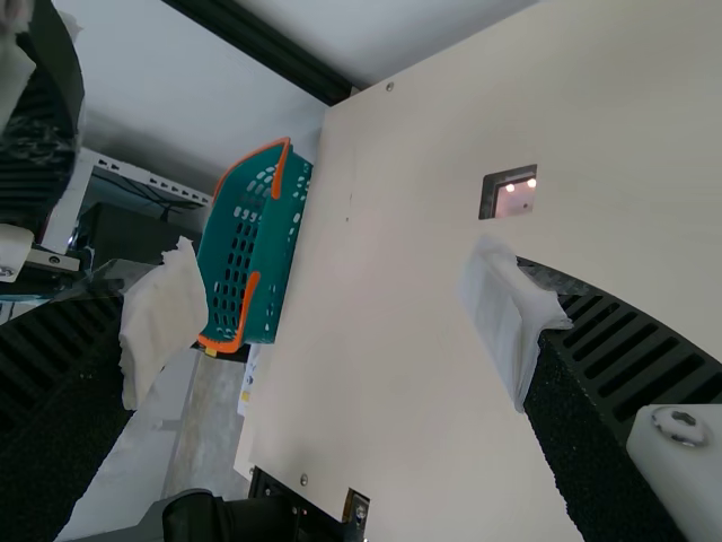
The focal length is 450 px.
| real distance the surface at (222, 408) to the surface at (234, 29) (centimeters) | 205.1 |
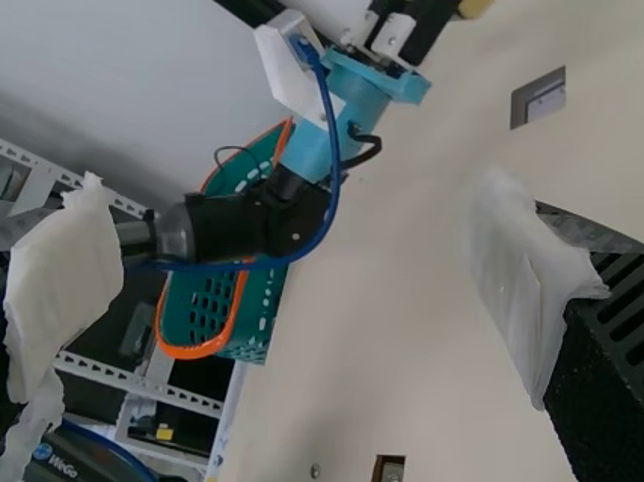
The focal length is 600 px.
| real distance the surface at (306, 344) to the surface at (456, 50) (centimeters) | 40.0 |
